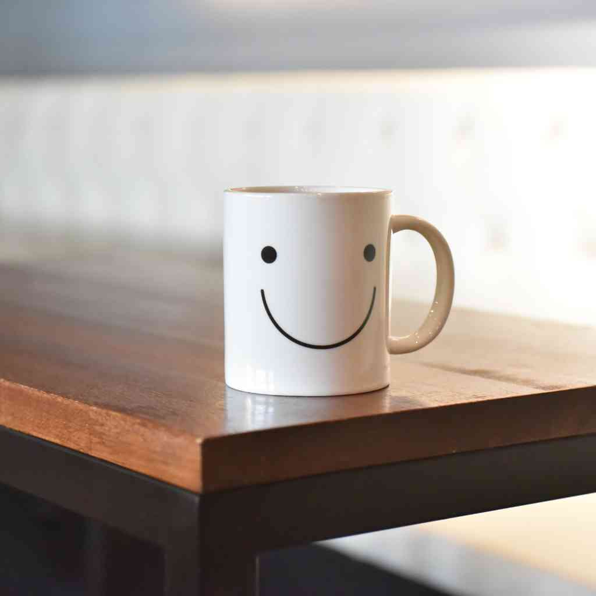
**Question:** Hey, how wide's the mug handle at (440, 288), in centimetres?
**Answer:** 3.4cm

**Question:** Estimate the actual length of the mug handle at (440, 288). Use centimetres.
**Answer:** 6.4cm

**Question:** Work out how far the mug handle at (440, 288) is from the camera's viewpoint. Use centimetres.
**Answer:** 78.0cm

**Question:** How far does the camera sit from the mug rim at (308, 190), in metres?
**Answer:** 0.800m

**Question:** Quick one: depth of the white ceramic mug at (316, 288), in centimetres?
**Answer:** 73.3cm

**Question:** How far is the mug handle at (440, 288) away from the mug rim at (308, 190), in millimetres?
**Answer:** 85mm

